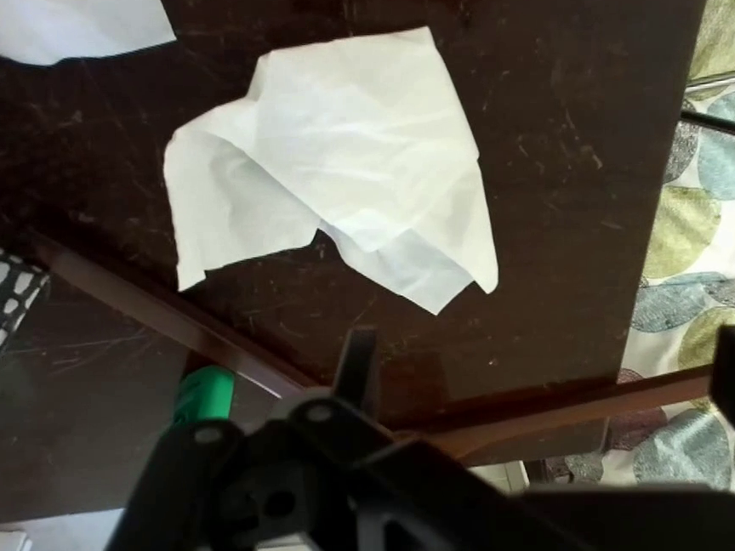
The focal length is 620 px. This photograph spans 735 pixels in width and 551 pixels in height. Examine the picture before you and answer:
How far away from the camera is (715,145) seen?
70.4cm

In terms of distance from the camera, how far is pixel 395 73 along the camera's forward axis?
259 mm

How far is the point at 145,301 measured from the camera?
0.34m

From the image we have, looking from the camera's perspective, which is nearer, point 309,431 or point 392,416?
point 309,431

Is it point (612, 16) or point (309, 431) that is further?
point (612, 16)

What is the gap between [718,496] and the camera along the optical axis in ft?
0.29

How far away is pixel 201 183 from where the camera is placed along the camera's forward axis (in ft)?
0.87

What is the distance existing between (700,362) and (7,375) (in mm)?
740

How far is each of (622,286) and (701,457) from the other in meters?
0.52

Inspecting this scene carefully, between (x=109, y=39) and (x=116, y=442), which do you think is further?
(x=116, y=442)

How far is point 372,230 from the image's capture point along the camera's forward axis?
304 millimetres

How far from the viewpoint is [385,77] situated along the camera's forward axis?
258mm

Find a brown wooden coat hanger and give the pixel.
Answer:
(542,415)

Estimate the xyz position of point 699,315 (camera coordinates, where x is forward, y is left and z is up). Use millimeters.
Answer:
(782, -436, -53)

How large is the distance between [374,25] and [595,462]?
0.74 m

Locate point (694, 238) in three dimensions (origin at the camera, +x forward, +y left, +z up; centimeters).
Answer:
(77.1, -42.4, 4.8)

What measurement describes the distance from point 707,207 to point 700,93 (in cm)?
14.8

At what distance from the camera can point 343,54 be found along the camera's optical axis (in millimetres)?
252

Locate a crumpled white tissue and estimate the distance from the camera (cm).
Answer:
(368,148), 27.2 cm
